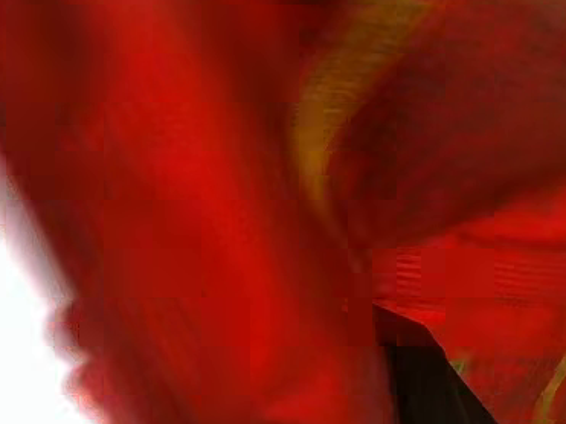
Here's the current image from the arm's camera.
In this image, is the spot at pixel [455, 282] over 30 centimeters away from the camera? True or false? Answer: false
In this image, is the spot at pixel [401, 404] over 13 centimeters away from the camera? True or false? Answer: false
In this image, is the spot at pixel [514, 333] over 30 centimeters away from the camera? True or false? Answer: false
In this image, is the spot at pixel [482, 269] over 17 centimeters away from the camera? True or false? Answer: false
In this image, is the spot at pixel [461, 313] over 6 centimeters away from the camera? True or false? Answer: true
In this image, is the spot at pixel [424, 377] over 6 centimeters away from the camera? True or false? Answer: true
